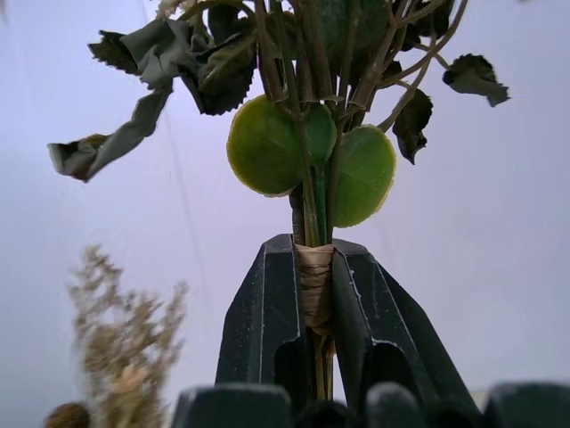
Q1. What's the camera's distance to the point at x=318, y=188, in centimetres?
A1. 9.3 centimetres from the camera.

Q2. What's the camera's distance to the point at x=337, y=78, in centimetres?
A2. 9.2 centimetres from the camera.

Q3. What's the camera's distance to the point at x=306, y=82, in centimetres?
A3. 8.9 centimetres from the camera.

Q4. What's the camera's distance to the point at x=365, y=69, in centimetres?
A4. 9.2 centimetres from the camera.

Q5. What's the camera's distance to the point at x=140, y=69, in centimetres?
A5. 10.1 centimetres from the camera.

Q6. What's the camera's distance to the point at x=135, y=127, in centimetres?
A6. 10.3 centimetres from the camera.

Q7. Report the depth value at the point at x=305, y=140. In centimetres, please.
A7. It's 9.1 centimetres away.

